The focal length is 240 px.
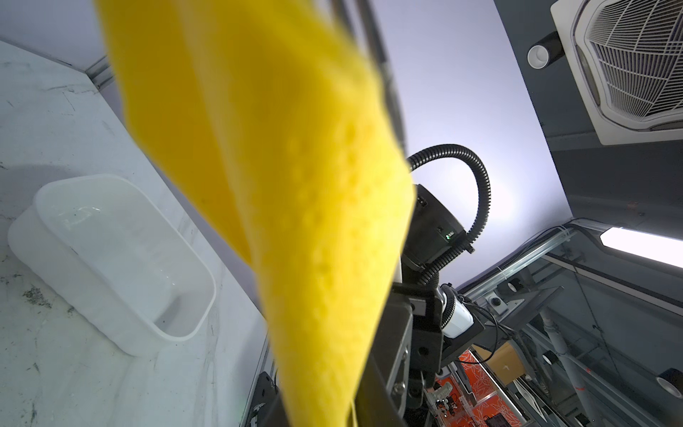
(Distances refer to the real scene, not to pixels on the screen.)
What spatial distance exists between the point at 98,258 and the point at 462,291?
0.870m

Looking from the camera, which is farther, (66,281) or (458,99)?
(458,99)

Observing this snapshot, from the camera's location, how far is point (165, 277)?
42.7 cm

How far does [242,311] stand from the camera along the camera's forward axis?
0.589m

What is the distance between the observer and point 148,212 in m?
0.405

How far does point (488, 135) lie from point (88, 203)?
880 millimetres

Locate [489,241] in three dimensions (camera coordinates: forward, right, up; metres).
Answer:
(0.743, 0.476, -0.089)

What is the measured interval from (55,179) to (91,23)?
352mm

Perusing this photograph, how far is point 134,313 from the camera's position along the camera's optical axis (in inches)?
11.25

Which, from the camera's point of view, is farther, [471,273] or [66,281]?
[471,273]

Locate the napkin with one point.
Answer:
(295,185)

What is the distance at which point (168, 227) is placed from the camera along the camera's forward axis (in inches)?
16.37

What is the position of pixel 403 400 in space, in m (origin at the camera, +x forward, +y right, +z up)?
(0.065, 0.018, -0.048)

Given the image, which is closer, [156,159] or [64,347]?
[156,159]

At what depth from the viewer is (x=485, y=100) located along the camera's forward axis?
65.9cm

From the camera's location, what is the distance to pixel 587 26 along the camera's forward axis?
1375 millimetres

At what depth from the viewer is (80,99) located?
0.481 m

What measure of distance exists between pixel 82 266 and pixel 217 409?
11.29 inches

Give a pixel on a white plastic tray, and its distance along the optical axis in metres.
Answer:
[110,259], 0.361 metres
